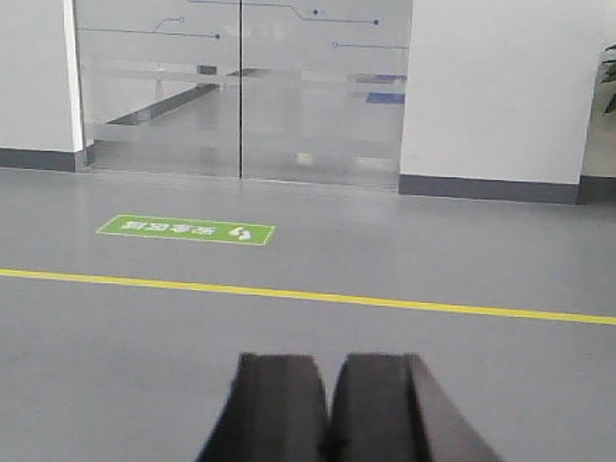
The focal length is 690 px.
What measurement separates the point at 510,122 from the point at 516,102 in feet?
0.335

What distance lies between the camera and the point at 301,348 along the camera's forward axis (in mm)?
2020

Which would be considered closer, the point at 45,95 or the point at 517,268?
the point at 517,268

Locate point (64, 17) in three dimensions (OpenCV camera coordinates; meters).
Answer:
(-1.269, -1.121, 3.649)

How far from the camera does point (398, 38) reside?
137.44 inches

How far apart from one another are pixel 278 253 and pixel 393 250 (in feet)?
1.567

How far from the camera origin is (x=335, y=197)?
3.578 metres

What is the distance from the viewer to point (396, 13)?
11.349 ft

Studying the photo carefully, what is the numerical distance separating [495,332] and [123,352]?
3.710 ft

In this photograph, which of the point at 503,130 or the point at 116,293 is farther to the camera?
the point at 503,130

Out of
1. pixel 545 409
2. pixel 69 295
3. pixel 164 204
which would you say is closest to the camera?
pixel 545 409

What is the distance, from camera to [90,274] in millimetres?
2533

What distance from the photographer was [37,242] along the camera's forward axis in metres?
2.826

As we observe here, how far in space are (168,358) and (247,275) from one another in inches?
25.10

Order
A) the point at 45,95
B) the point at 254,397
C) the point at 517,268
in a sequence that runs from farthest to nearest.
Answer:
the point at 45,95 > the point at 517,268 > the point at 254,397

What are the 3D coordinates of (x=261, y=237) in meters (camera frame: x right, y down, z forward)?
(-0.196, 0.030, 2.953)

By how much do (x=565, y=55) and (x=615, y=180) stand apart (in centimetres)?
76.2

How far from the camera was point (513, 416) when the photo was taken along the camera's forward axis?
1.737 metres

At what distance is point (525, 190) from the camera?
360.0 centimetres

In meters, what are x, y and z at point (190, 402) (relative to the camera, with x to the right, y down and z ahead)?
(-0.296, 0.435, 1.768)

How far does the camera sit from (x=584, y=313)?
231.9 cm

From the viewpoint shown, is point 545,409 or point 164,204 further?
point 164,204

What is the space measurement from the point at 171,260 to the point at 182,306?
423mm
